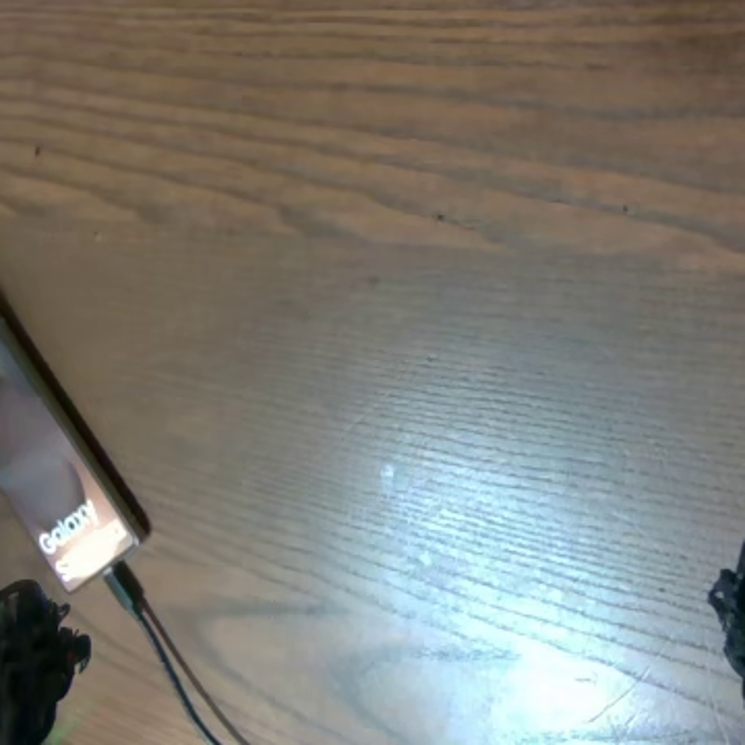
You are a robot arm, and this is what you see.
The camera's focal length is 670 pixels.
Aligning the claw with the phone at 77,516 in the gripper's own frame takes 16.7cm left and 16.3cm down.
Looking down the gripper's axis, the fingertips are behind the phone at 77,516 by 23.9cm.
